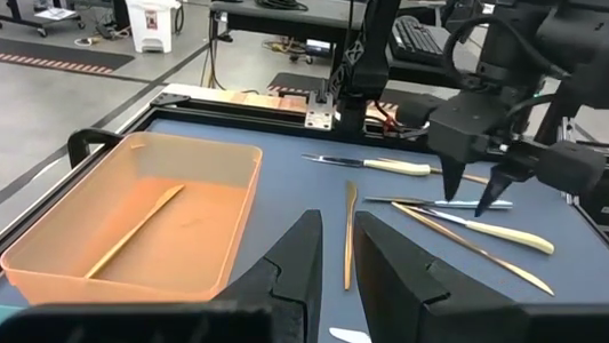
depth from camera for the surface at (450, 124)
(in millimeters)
The distance from the camera to the surface at (450, 124) is 299 mm.
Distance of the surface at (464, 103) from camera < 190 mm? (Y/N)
N
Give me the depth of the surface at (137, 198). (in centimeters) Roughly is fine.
The surface at (137, 198) has a depth from the camera of 48 cm.
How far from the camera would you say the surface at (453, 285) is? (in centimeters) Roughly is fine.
Looking through the camera, the surface at (453, 285) is about 6 cm away.
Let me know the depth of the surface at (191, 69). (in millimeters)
The estimated depth of the surface at (191, 69) from the camera is 3270 mm.
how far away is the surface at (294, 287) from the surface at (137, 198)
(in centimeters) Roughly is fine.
Going straight from the surface at (137, 198) to the surface at (294, 287) covers 47 cm.
